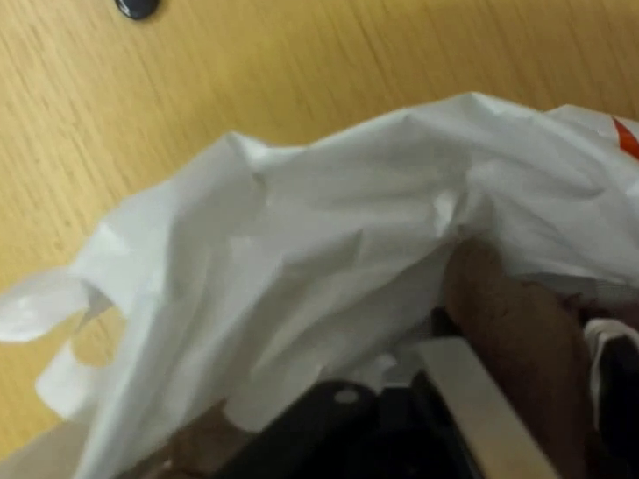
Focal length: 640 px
Could you estimate how far pixel (197, 297) is from the camera?
I'd say 15.5 cm.
how much further back is pixel (309, 49) compared to pixel (614, 54)
Around 3.2 cm deeper.
depth check: pixel (50, 186) vs pixel (460, 397), which is farther
Looks like pixel (50, 186).
